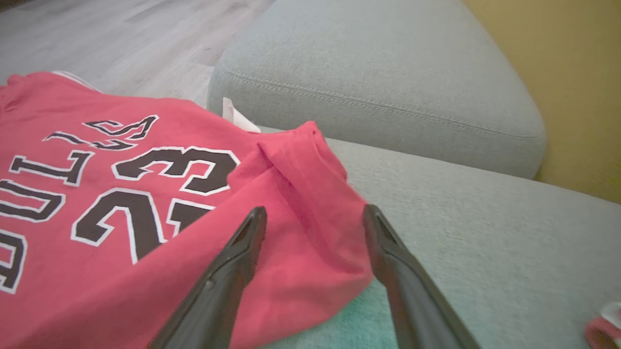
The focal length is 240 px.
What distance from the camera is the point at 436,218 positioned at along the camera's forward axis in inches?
6.75

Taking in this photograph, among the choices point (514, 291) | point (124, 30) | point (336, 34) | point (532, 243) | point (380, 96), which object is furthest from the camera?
point (124, 30)

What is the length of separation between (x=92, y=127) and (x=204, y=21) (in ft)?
4.74

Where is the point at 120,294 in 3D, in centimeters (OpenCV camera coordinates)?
(-7.4, 3.9, 9.1)

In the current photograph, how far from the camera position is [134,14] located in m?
1.26

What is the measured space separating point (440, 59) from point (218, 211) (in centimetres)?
42.9

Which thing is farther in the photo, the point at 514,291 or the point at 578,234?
the point at 578,234

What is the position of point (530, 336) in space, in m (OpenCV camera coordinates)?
(0.120, 0.078, 0.124)

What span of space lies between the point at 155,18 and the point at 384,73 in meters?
1.51

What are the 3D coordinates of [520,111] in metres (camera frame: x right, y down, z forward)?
(0.319, -0.125, 0.351)

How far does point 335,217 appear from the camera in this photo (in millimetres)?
122

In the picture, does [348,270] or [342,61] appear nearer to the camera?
[348,270]

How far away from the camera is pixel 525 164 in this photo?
356 mm

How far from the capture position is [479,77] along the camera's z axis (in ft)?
1.21

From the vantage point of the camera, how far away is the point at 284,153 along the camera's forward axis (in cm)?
12.5

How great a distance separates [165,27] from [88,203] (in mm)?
1481

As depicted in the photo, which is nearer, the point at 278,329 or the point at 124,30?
the point at 278,329

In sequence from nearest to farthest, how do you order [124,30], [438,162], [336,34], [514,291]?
[514,291], [438,162], [336,34], [124,30]

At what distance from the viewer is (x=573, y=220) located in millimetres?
196

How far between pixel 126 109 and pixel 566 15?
27.24 inches

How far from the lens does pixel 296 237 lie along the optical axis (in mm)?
127

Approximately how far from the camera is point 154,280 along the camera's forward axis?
0.10 m

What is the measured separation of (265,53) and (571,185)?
19.93 inches
